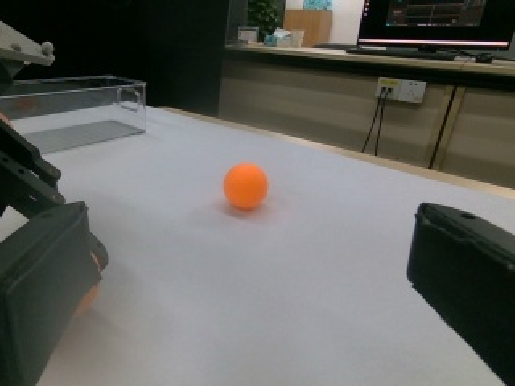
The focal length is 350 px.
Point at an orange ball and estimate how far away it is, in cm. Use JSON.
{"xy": [247, 185], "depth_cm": 29.6}
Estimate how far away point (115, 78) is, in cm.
53.9
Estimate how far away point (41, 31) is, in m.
0.872
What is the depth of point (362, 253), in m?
0.261
